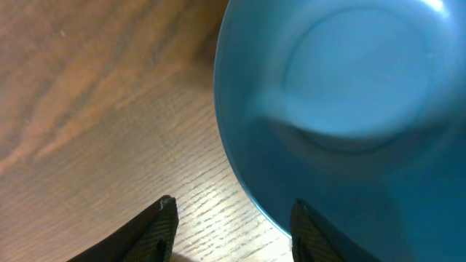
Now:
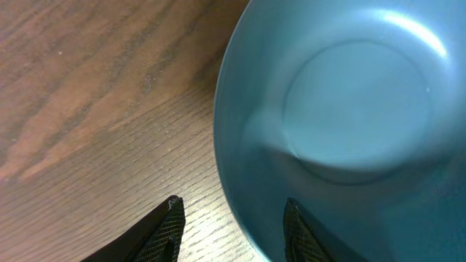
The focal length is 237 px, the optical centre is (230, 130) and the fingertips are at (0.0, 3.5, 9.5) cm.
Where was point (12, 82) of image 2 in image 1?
[19, 65]
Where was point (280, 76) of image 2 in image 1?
[279, 51]
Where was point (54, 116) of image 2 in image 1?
[63, 96]
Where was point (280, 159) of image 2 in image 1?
[281, 129]
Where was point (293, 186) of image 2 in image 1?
[296, 159]
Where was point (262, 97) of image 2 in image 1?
[261, 74]
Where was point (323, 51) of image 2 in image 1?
[322, 20]
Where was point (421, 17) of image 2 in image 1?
out of view
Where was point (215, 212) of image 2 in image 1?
[221, 183]
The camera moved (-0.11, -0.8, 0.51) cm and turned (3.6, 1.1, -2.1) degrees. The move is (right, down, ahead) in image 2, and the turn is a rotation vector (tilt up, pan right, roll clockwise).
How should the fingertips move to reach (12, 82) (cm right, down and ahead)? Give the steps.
Same point in image 1: (19, 65)
Lens distortion: small
Without the rotation = (19, 65) rotated by (-3.6, -1.1, 2.1) degrees = (17, 72)
Disparity in y = 72 − 82 = -10 px
Pixels from centre = 72 − 130 = -58 px
Depth = (focal length × move down − pixels from centre × move ahead) / disparity = (237 × (-0.8) − (-58) × 0.51) / (-10) = (-189.6 − (-29.58)) / (-10) = -160.02 / (-10) = 16.0 cm
Right of the camera ≈ -15.0 cm
Down from the camera ≈ -3.2 cm
From the fingertips = (right, down, depth) − fingertips = (-15.0, -3.2, 16.0) − (0.0, 3.5, 9.5) = (-15.0, -6.7, 6.5) cm
If I closed now, would that point be between the fingertips? no
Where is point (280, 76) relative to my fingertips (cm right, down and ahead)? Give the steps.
Same point in image 1: (279, 51)
Lens distortion: small
Without the rotation = (279, 51) rotated by (-3.6, -1.1, 2.1) degrees = (276, 69)
Disparity in y = 69 − 76 = -7 px, too small to triangulate
Depth by eye ≈ 13.4 cm
Right of the camera = (x − centre x) × depth / focal length = (280 − 230) × 13.4 / 237 = 2.8 cm
Down from the camera = (y − centre y) × depth / focal length = (76 − 130) × 13.4 / 237 = -3.1 cm
From the fingertips = (right, down, depth) − fingertips = (2.8, -3.1, 13.4) − (0.0, 3.5, 9.5) = (2.8, -6.6, 3.9) cm
If I closed now, would that point be between the fingertips? no
